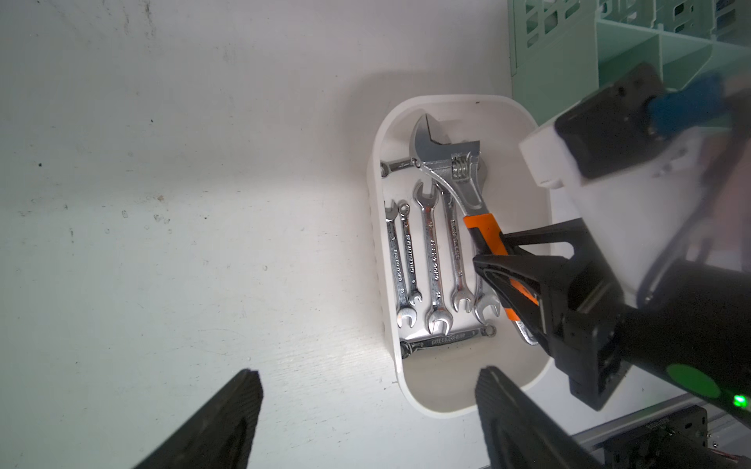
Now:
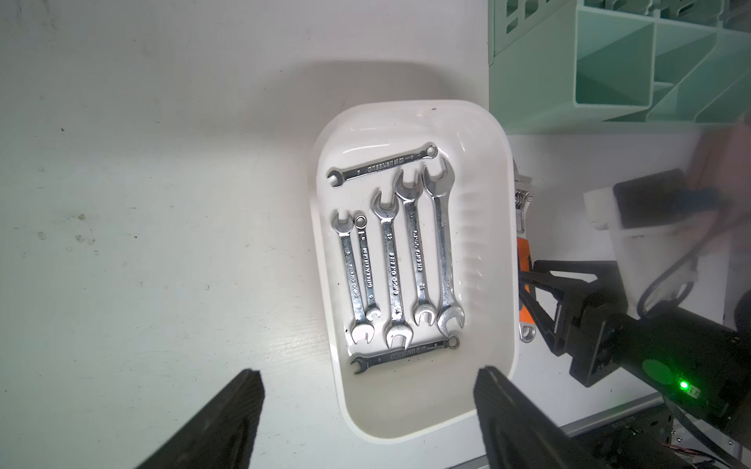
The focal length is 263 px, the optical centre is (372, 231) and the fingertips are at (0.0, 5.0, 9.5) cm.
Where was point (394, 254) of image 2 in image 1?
[434, 242]
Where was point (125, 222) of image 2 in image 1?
[197, 204]
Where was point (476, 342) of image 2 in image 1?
[510, 332]
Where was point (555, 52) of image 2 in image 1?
[577, 57]
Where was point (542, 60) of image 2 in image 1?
[565, 66]
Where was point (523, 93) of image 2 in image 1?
[548, 95]
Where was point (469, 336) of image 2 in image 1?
[505, 325]
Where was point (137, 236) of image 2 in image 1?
[207, 217]
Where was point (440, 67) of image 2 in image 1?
[470, 79]
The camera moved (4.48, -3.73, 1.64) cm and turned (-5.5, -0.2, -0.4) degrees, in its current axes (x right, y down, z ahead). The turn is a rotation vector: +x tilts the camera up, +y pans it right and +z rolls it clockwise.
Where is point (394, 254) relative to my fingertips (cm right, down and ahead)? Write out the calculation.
In image 1: (434, 242)
Lens distortion: small
With the camera's turn undone = (434, 242) rotated by (5.5, 0.2, 0.4) degrees = (435, 217)
Disparity in x = 435 − 394 = 41 px
Pixels from centre = 435 − 372 = 63 px
Depth = (focal length × move right − pixels from centre × move ahead) ÷ disparity = (263 × 4.48 − 63 × 1.64) ÷ 41 = (1178.24 − 103.32) ÷ 41 = 1074.92 ÷ 41 = 26.2 cm
Right of the camera = (x − centre x) × depth ÷ focal length = (394 − 372) × 26.2 ÷ 263 = 2.2 cm
Down from the camera = (y − centre y) × depth ÷ focal length = (254 − 231) × 26.2 ÷ 263 = 2.3 cm
Offset = (right, down, depth) − fingertips = (2.2, 2.3, 26.2) − (0.0, 5.0, 9.5) = (2.2, -2.7, 16.7) cm
Is that point where the fingertips would close? no
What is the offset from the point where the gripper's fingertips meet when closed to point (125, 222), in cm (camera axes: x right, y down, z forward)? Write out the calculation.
In image 1: (197, 204)
Lens distortion: small
With the camera's turn undone = (197, 204) rotated by (5.5, 0.2, 0.4) degrees = (196, 177)
Disparity in x = 196 − 125 = 71 px
Pixels from centre = 196 − 372 = -176 px
Depth = (focal length × move right − pixels from centre × move ahead) ÷ disparity = (263 × 4.48 − (-176) × 1.64) ÷ 71 = (1178.24 − (-288.64)) ÷ 71 = 1466.88 ÷ 71 = 20.7 cm
Right of the camera = (x − centre x) × depth ÷ focal length = (125 − 372) × 20.7 ÷ 263 = -19.4 cm
Down from the camera = (y − centre y) × depth ÷ focal length = (222 − 231) × 20.7 ÷ 263 = -0.7 cm
Offset = (right, down, depth) − fingertips = (-19.4, -0.7, 20.7) − (0.0, 5.0, 9.5) = (-19.4, -5.7, 11.2) cm
Is that point where the fingertips would close? no
